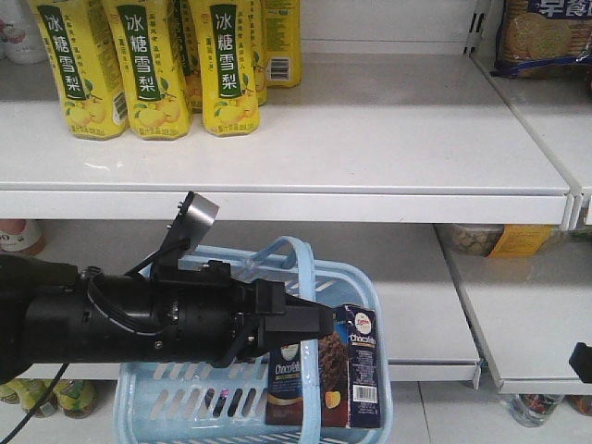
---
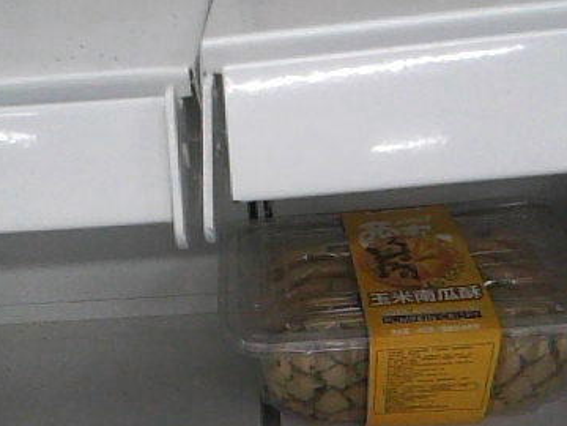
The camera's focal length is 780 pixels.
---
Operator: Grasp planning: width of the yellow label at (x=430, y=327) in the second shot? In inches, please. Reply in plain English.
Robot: 2.9 in
